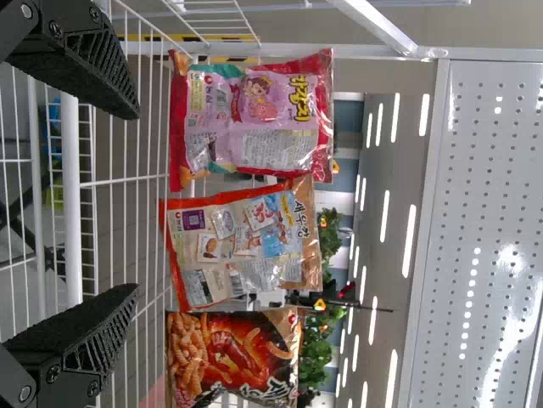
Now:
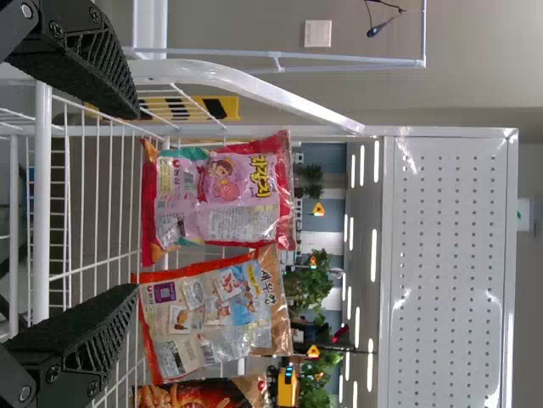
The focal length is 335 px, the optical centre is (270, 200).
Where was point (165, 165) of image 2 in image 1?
[196, 80]
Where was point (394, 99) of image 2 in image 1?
[428, 43]
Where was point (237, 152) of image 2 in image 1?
[274, 71]
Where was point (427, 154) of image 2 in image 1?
[486, 80]
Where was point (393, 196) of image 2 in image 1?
[442, 128]
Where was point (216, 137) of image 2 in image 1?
[249, 56]
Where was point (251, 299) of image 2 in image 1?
[283, 230]
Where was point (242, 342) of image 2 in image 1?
[271, 274]
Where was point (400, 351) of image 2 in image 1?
[434, 291]
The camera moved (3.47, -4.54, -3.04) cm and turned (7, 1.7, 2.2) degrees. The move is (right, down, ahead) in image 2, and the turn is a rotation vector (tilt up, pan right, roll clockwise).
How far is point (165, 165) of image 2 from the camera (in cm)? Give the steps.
In image 1: (196, 80)
Lens distortion: small
Corrected for the turn = (196, 80) rotated by (-7, -1.7, -2.2) degrees = (185, 127)
Disparity in y = 127 - 165 = -38 px
Pixels from centre = 127 - 200 = -73 px
Depth = (focal length · move down - pixels from centre · move ahead) / disparity = (335 · (-4.54) - (-73) · (-3.04)) / (-38) = (-1520.9 - 221.92) / (-38) = -1742.82 / (-38) = 45.9 cm
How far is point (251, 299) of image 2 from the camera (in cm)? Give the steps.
In image 1: (283, 230)
Lens distortion: small
Corrected for the turn = (283, 230) rotated by (-7, -1.7, -2.2) degrees = (275, 272)
Disparity in y = 272 - 299 = -27 px
Pixels from centre = 272 - 200 = 72 px
Depth = (focal length · move down - pixels from centre · move ahead) / disparity = (335 · (-4.54) - 72 · (-3.04)) / (-27) = (-1520.9 - (-218.88)) / (-27) = -1302.02 / (-27) = 48.2 cm
